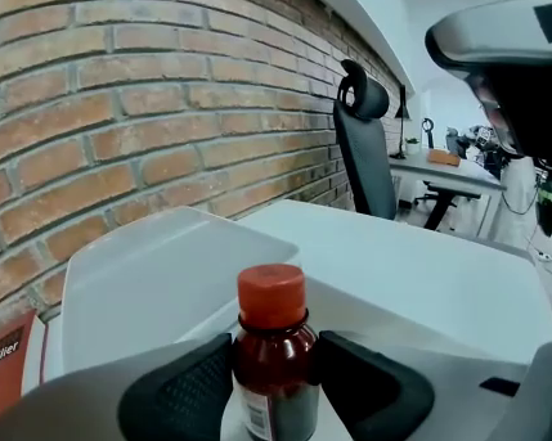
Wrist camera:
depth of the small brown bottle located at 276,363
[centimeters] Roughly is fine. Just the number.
7
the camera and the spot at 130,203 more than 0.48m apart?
No.
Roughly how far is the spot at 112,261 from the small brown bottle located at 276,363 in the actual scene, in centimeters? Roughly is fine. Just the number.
21
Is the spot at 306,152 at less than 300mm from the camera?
No.
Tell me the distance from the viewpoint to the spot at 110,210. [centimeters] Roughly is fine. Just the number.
25
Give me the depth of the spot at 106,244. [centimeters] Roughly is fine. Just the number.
21
